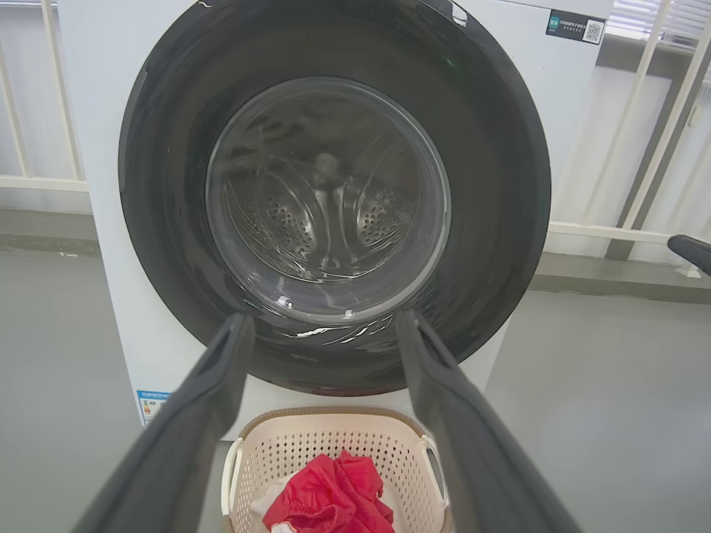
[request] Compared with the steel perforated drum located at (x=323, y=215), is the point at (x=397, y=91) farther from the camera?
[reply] No.
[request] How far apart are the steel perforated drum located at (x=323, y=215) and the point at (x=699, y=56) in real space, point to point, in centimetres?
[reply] 154.7 centimetres.
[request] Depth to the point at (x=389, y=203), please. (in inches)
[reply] 19.1 inches.
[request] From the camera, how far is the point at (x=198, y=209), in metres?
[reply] 0.441 metres.
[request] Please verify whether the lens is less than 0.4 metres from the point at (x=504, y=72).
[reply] Yes.
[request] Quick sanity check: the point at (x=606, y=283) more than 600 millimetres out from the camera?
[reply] Yes.
